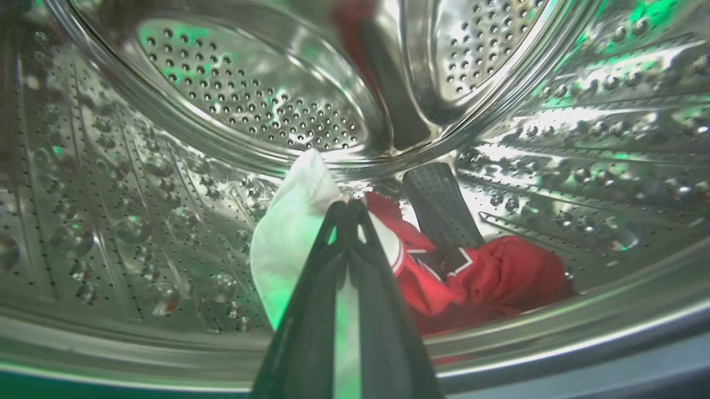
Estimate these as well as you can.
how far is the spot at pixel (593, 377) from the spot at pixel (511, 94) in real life About 307 millimetres.
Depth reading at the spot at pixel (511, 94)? About 332 millimetres.
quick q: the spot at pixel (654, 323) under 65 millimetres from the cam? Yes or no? No.
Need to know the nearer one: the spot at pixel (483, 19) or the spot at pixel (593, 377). The spot at pixel (593, 377).
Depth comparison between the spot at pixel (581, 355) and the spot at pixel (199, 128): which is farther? The spot at pixel (199, 128).
